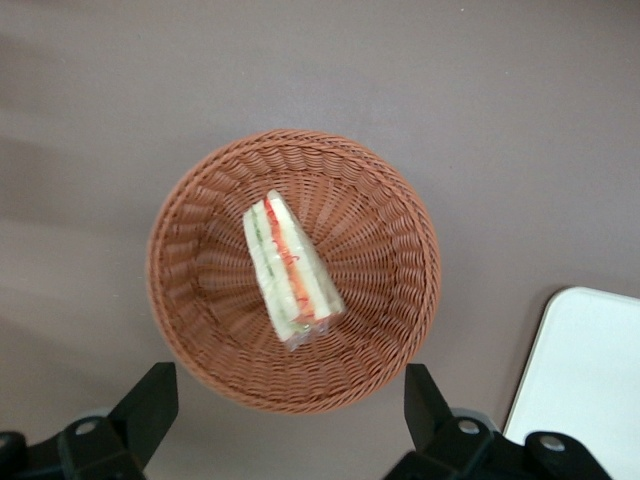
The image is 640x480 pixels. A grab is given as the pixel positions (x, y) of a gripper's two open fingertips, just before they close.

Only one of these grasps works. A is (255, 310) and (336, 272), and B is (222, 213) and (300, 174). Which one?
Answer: A

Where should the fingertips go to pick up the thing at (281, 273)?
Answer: [[252, 310], [330, 260]]

